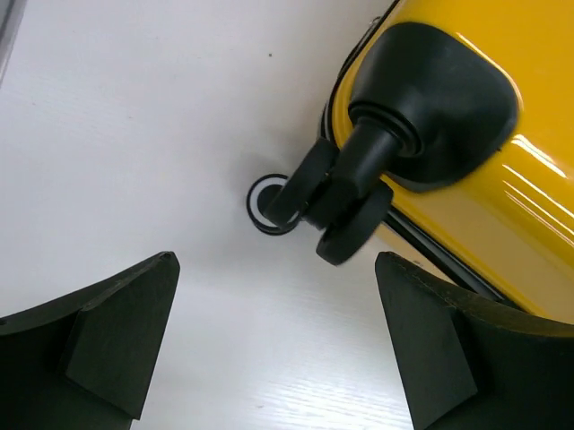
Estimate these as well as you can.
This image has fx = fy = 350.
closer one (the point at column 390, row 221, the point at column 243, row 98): point at column 390, row 221
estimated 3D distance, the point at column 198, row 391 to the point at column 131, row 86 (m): 0.32
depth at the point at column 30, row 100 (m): 0.34
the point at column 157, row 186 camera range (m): 0.35
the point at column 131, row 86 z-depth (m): 0.36
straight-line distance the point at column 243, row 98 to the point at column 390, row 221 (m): 0.21
